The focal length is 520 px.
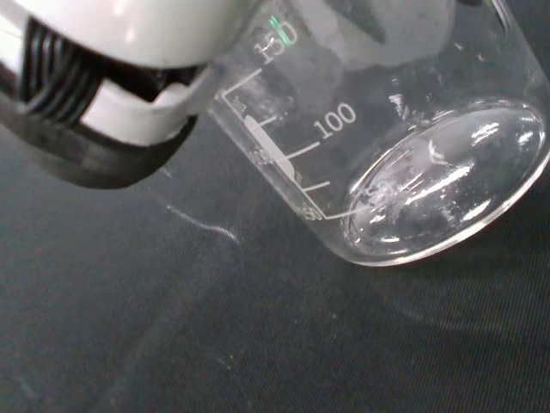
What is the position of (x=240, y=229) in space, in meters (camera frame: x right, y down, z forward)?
(-0.013, 0.008, 0.189)

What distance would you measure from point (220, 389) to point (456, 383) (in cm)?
6.1

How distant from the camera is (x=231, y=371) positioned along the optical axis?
0.14 m

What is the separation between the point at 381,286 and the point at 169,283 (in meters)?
0.08

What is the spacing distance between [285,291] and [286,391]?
0.107 ft

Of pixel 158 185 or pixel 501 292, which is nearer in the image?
pixel 501 292

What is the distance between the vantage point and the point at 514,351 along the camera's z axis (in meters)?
0.11

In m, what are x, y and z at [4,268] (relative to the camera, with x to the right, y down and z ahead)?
(-0.137, 0.031, 0.266)

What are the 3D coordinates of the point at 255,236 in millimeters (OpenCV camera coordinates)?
(-8, 10, 182)

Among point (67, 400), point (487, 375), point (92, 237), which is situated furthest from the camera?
point (92, 237)

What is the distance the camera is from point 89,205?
0.27m

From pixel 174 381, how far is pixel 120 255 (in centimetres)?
8.2

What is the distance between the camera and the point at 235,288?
0.17 meters

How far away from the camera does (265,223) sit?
0.18 metres

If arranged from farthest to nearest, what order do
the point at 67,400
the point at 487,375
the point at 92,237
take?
the point at 92,237 → the point at 67,400 → the point at 487,375

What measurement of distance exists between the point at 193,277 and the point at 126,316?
0.03 meters

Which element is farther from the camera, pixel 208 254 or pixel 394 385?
pixel 208 254

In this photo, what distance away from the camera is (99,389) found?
6.47 inches

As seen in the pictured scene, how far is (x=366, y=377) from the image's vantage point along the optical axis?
12.2 centimetres

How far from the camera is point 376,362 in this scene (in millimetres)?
123

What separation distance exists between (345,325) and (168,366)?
0.184 ft

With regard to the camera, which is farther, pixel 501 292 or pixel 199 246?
pixel 199 246

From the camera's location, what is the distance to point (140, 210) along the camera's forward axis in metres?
0.24
